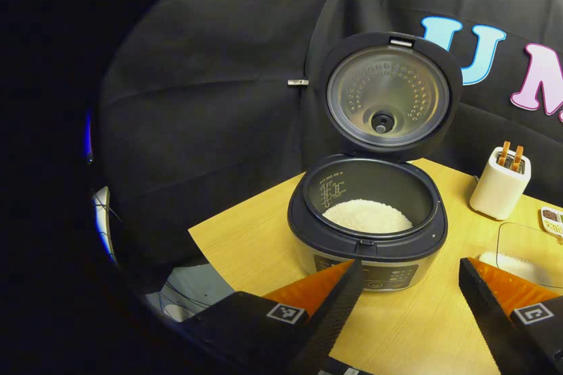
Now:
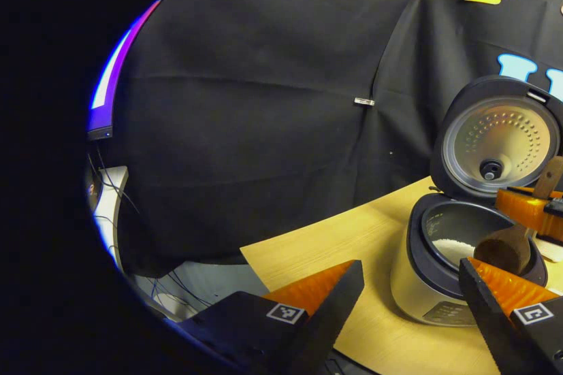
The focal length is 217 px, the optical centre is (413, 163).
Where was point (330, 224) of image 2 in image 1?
[259, 199]
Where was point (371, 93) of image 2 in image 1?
[304, 73]
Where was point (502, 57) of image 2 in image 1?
[425, 20]
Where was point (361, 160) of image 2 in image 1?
[304, 140]
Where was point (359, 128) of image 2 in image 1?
[297, 108]
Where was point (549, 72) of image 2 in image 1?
[476, 28]
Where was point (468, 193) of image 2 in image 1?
[369, 149]
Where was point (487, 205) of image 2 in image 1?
[387, 161]
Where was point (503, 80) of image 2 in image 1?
[371, 33]
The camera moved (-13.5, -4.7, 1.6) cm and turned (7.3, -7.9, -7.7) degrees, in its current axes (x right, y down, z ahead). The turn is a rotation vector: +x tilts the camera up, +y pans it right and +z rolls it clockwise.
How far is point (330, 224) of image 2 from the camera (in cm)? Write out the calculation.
In image 1: (259, 199)
Lens distortion: too large to triangulate
Depth ~ 42.8 cm
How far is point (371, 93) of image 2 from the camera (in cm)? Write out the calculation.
In image 1: (304, 73)
Lens distortion: too large to triangulate
Depth ~ 96.9 cm
